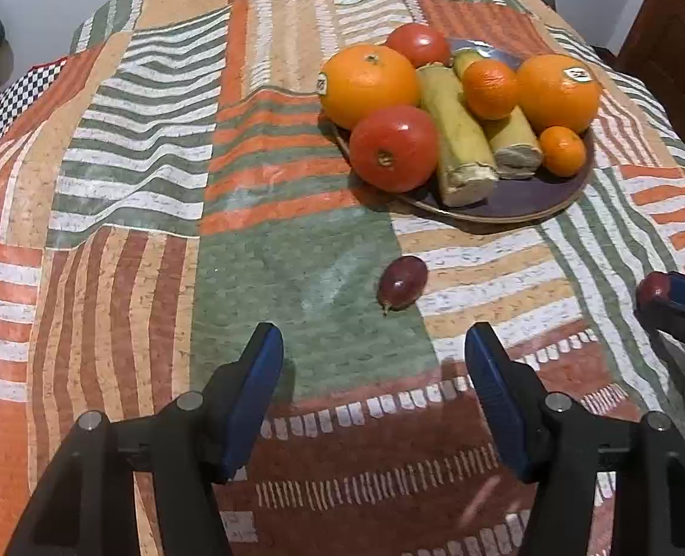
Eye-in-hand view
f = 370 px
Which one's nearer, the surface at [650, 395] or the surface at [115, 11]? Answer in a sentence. Measured from the camera, the closer of the surface at [650, 395] and the surface at [115, 11] is the surface at [650, 395].
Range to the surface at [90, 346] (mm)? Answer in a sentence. Relative to the camera, the surface at [90, 346] sits at a depth of 149 millimeters.
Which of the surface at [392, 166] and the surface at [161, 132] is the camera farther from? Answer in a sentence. Comparing the surface at [161, 132] and the surface at [392, 166], the more distant object is the surface at [161, 132].
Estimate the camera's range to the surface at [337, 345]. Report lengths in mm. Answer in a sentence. The surface at [337, 345] is at a depth of 163 millimeters.
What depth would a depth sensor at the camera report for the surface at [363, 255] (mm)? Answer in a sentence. In this image, the depth of the surface at [363, 255] is roughly 186 millimeters.
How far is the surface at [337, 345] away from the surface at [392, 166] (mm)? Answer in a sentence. Going straight from the surface at [337, 345] to the surface at [392, 166] covers 88 millimeters.
